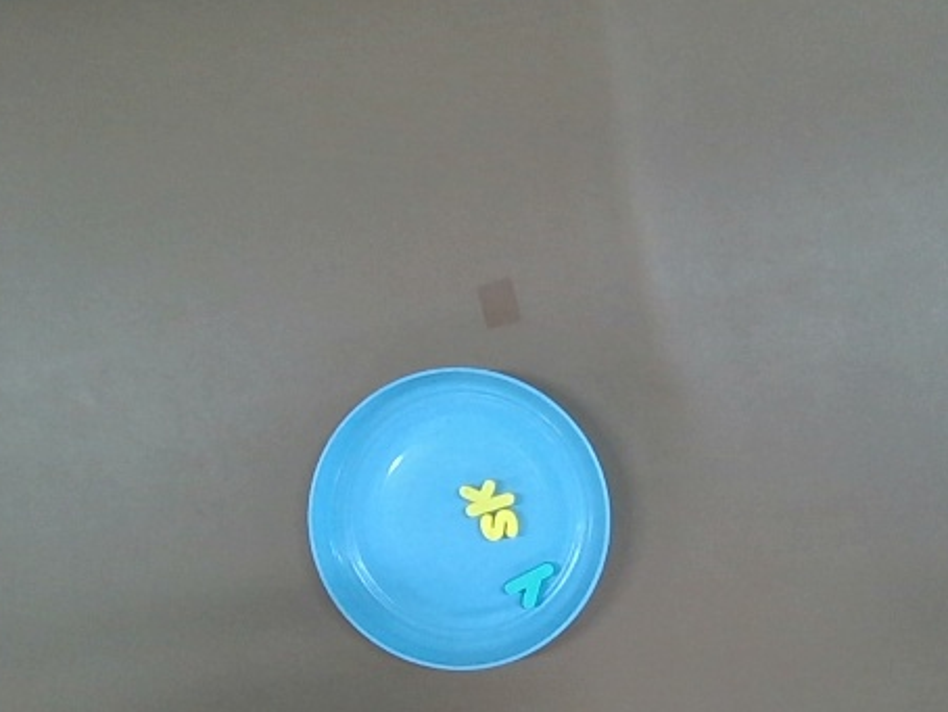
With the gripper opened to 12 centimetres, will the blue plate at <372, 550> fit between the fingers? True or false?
false
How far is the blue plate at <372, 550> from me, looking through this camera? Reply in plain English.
About 54.9 centimetres from the camera.
